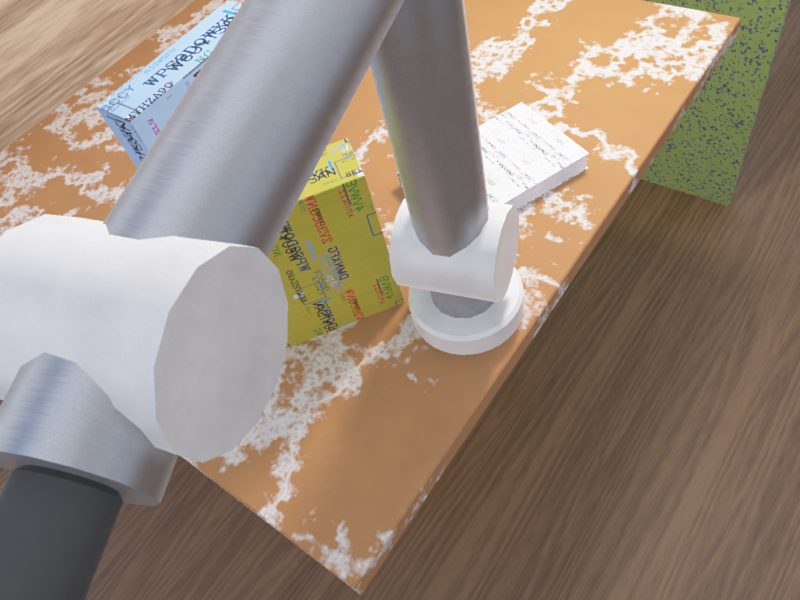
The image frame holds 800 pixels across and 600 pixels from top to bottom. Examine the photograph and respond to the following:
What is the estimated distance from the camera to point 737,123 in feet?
4.553

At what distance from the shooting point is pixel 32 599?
0.237 metres

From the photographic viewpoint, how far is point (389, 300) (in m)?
0.757

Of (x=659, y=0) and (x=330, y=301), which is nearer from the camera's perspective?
(x=330, y=301)

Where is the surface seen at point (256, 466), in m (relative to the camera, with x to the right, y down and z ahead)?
(-0.148, 0.171, 0.682)

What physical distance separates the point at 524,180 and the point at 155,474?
0.636 m

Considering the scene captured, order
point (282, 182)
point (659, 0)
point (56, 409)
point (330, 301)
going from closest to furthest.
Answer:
point (56, 409) < point (282, 182) < point (330, 301) < point (659, 0)

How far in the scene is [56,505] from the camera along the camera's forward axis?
0.250 m

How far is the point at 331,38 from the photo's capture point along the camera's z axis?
1.084 ft

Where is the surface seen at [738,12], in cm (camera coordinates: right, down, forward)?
(62.2, -52.9, 121.8)

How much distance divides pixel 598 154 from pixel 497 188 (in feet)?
0.486

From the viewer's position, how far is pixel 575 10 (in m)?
1.038

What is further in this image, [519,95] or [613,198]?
[519,95]

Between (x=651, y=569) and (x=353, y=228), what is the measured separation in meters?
0.869

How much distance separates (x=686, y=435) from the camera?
1266mm

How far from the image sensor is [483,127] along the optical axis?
88.1 cm

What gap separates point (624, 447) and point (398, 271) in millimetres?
824

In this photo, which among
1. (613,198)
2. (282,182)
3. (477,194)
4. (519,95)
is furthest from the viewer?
(519,95)

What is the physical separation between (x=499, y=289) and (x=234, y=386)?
38.5 cm

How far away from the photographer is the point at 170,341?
0.251 metres

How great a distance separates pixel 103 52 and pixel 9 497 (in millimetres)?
1136

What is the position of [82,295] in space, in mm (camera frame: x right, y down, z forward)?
(-125, -2, 261)
